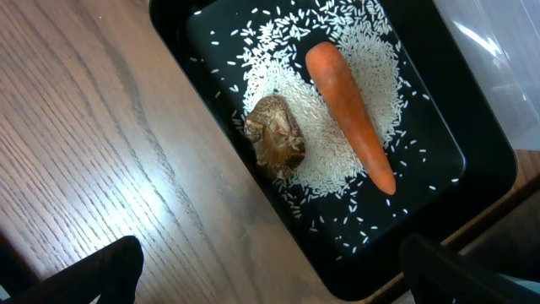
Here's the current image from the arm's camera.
Were the shallow black tray at (461, 138) exchanged with an item placed at the very middle of the picture, in which direction, left or right, would the shallow black tray at (461, 138) be carried?
Options: left | right
left
Quick one, camera's view: which side of the smooth tapered orange carrot is closer to the gripper, left or right?
Options: left | right
left
